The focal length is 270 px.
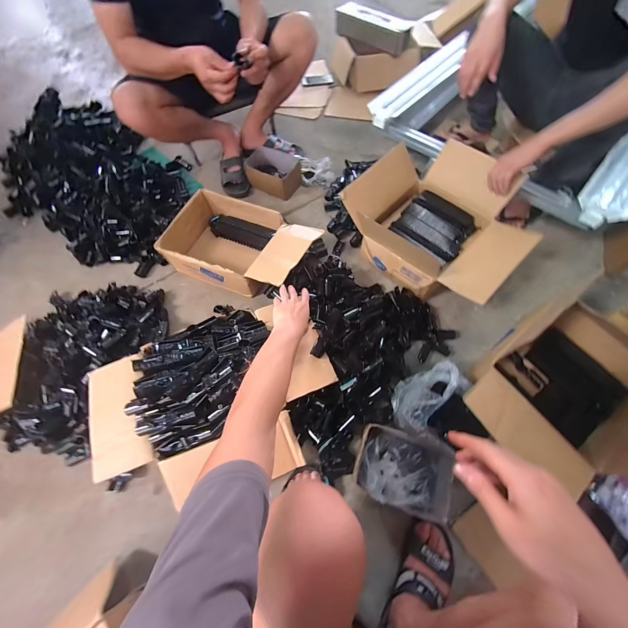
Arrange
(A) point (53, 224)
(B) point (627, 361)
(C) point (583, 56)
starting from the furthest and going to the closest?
(A) point (53, 224) > (C) point (583, 56) > (B) point (627, 361)

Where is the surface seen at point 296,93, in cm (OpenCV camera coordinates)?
(-9.0, -112.2, 139.8)

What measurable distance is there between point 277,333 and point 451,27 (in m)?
1.74

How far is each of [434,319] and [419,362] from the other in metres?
0.15

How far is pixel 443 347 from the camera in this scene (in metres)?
0.82

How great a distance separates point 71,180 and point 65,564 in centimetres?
128.9

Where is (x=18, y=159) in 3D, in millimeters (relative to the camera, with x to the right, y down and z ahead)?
(-1217, -635, 1131)

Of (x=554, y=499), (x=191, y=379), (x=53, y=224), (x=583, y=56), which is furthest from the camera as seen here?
(x=53, y=224)

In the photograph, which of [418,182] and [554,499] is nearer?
[554,499]

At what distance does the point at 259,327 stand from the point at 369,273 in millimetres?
463

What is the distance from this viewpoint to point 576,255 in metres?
0.97

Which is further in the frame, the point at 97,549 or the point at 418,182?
the point at 418,182

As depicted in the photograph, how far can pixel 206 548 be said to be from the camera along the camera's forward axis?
8.16 inches

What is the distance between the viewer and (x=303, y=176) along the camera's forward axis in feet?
3.66

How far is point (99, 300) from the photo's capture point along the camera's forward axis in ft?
2.86

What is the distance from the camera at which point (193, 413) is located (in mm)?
591

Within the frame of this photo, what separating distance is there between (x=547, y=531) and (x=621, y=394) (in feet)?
2.56

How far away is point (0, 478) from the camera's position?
28.84 inches

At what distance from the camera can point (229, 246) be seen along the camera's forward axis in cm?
109.6

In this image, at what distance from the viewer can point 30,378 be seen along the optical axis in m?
0.76

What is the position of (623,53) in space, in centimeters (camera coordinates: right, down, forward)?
(77.0, -65.0, 68.3)

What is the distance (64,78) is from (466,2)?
211.5 cm

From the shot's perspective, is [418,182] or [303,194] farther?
[303,194]
